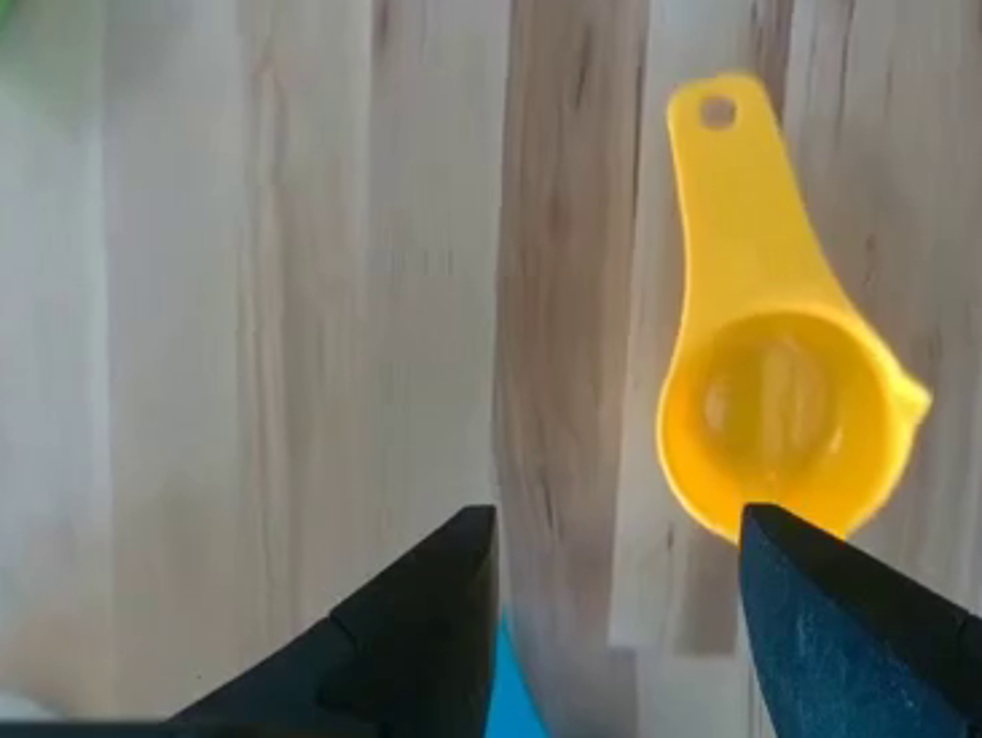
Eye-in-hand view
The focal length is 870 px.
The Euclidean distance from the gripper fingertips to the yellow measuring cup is 0.188 metres.
